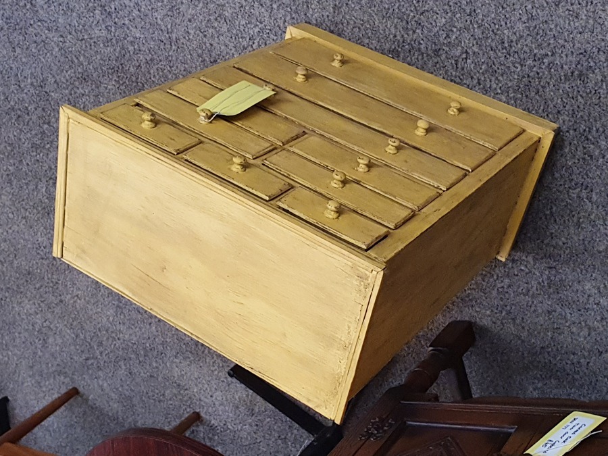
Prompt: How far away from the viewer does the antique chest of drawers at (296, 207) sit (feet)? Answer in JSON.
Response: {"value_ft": 5.5}

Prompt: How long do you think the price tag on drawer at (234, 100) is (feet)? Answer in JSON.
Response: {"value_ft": 0.4}

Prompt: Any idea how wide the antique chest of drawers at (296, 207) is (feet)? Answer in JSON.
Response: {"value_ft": 2.0}

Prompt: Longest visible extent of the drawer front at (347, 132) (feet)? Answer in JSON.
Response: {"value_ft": 1.5}

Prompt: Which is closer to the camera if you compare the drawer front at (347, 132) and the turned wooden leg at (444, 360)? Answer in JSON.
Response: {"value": "drawer front"}

